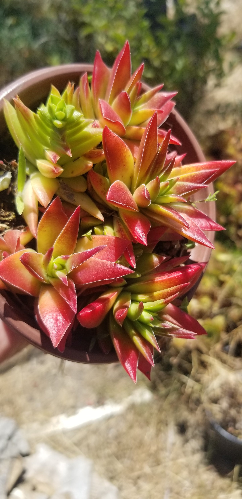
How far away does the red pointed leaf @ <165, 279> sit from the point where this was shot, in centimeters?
Roughly 16.5 centimeters.
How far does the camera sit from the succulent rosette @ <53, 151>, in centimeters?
Roughly 16.3 centimeters.
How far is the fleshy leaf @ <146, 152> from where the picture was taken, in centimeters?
Roughly 15.7 centimeters.
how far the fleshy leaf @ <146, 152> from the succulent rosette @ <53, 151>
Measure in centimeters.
Roughly 3.8 centimeters.
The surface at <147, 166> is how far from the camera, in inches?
Roughly 6.3 inches.
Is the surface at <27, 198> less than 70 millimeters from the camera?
No.
